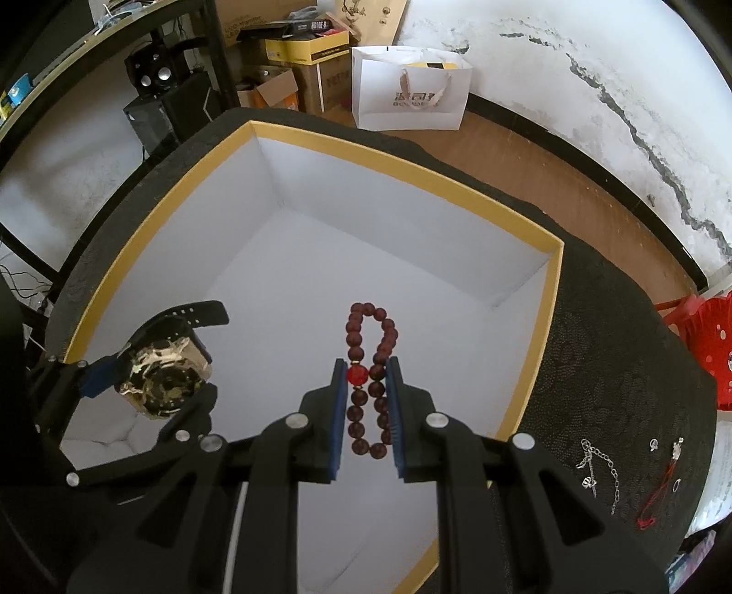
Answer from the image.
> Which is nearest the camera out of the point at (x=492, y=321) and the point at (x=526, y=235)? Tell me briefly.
It looks like the point at (x=526, y=235) is nearer.
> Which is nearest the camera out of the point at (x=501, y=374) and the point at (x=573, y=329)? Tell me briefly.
It looks like the point at (x=501, y=374) is nearer.
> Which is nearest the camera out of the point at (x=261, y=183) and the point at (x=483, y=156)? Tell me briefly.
It looks like the point at (x=261, y=183) is nearer.
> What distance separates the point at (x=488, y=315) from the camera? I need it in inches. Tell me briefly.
The depth is 8.8 in.
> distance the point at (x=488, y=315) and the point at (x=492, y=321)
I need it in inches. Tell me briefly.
Best guess: 0.4 in.
